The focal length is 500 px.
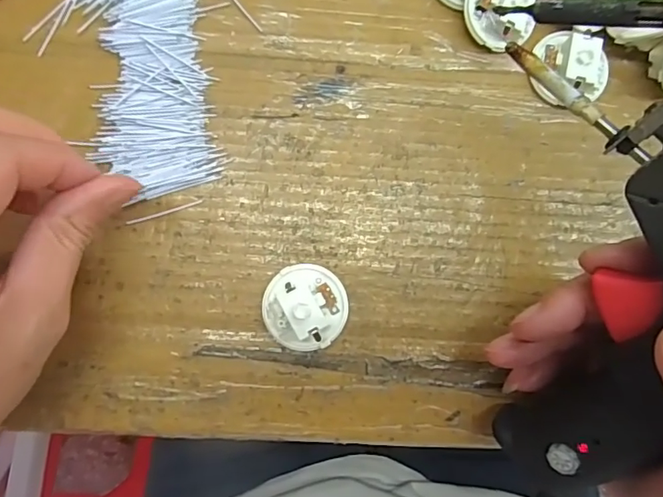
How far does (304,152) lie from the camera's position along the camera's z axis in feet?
0.788

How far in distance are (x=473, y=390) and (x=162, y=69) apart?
8.33 inches

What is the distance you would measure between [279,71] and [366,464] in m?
0.306

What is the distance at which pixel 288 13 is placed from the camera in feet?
0.795

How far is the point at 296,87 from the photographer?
0.791 ft

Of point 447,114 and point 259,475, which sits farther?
point 259,475

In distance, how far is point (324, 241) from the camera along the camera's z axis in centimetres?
23.8

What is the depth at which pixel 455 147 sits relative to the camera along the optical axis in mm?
241

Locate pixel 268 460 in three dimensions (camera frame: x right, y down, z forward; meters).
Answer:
(-0.048, 0.163, 0.393)

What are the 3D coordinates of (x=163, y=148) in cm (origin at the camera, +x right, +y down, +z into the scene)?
(-7.9, -4.7, 23.3)

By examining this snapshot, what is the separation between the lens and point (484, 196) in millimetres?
240

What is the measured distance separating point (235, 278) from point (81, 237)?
6.9cm

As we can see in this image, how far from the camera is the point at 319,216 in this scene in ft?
0.781

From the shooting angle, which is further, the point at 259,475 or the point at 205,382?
the point at 259,475

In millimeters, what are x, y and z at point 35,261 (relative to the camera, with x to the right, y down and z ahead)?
(-105, 4, 179)

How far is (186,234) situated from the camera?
0.236 metres

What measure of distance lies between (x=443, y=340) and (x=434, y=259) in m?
0.038

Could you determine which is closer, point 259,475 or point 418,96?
point 418,96

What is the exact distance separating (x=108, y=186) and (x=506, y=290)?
0.181 metres

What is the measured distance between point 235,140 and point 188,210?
40mm

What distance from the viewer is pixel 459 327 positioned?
23.6cm
